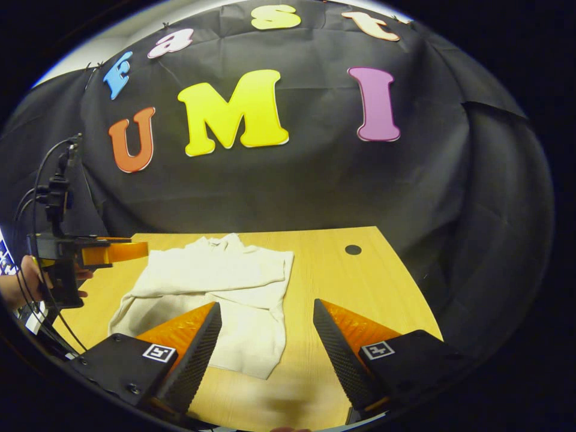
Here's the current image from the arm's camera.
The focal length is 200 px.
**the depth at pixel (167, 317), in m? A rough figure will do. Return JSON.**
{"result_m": 0.33}

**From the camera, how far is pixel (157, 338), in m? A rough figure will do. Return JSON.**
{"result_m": 0.07}

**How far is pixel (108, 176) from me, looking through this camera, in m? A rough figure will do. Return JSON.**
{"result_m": 0.61}

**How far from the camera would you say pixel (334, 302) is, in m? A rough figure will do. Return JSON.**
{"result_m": 0.41}

